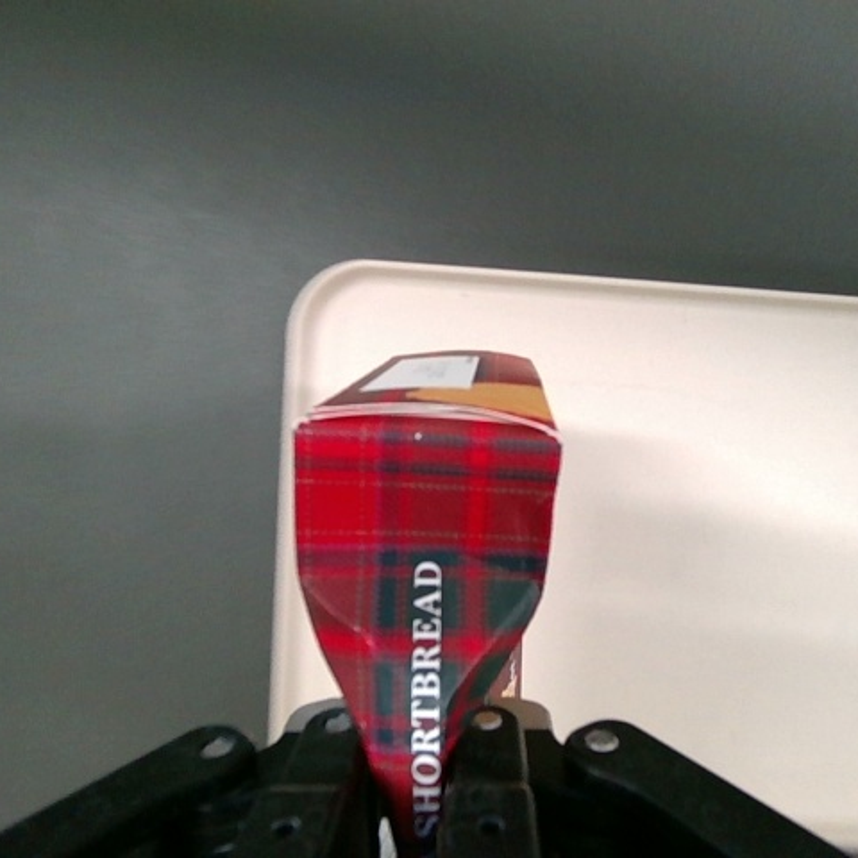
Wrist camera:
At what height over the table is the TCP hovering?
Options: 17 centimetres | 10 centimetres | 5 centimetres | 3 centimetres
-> 17 centimetres
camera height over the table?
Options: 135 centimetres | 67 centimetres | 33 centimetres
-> 33 centimetres
